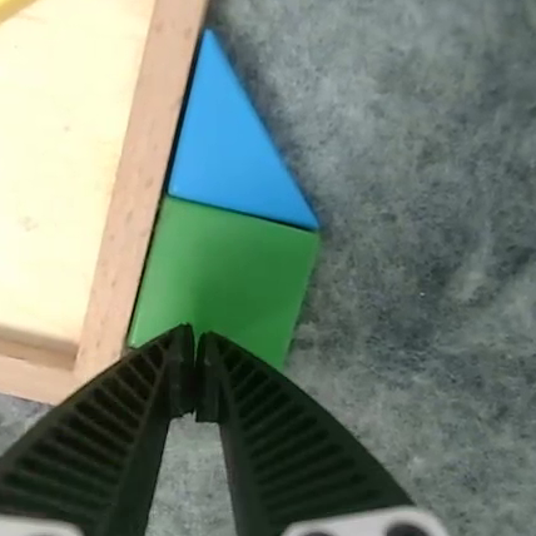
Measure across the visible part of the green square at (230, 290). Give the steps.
Real size: about 3.5 cm
Edges: (145, 269), (299, 308)
Apparent size = sqrt((299 - 145)^2 + (308 - 269)^2) = 159 px
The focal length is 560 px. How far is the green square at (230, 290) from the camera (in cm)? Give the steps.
Distance = focal length * real size / apparent size = 560 * 3.5 / 159 = 12.3 cm
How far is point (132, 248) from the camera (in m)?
0.123
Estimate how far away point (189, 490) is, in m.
0.147
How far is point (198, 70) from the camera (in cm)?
11.6
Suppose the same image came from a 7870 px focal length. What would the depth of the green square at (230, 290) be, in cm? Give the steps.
Distance = focal length * real size / apparent size = 7870 * 3.5 / 159 = 173.2 cm
